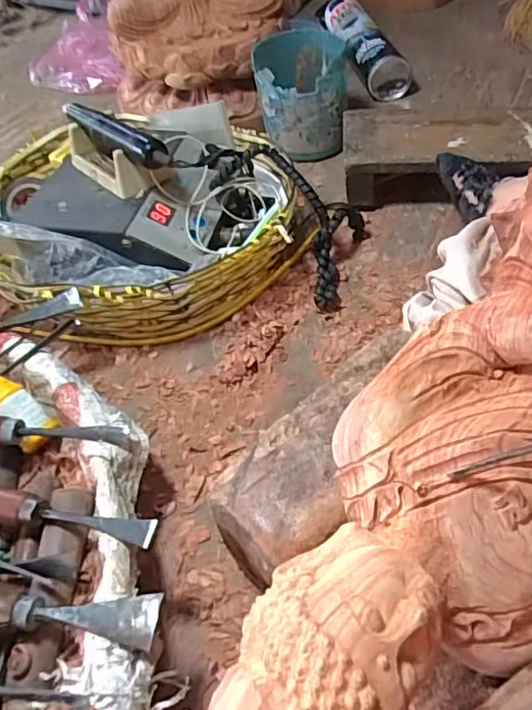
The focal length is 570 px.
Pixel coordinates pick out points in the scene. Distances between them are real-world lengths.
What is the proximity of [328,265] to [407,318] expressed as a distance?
0.467ft

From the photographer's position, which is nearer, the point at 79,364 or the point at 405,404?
the point at 405,404

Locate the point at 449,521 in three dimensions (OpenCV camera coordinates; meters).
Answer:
(0.079, 0.070, 0.254)

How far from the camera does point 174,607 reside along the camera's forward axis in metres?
0.392

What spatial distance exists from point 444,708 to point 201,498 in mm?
206

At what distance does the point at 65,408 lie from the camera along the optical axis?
39.9 centimetres

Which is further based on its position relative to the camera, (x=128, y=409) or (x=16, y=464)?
(x=128, y=409)

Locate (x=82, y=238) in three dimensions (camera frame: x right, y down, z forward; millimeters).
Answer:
(-152, -100, 488)

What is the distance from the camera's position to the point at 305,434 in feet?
1.109

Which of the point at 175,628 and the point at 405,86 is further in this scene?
the point at 405,86

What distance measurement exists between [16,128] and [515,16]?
0.769m

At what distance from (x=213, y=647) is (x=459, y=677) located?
0.149m

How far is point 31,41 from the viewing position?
0.935 m

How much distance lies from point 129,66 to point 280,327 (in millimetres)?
394

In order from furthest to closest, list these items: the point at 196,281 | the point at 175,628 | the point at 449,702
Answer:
the point at 196,281, the point at 175,628, the point at 449,702

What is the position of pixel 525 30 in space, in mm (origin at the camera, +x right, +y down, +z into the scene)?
(410, -511, 799)

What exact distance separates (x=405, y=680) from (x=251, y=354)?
299 mm

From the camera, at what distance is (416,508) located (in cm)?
25.8

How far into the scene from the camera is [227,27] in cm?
62.7

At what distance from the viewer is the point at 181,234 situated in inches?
20.25

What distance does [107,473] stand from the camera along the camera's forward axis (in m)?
0.370

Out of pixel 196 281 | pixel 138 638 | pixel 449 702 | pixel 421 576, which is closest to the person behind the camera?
pixel 421 576

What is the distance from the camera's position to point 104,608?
12.80 inches
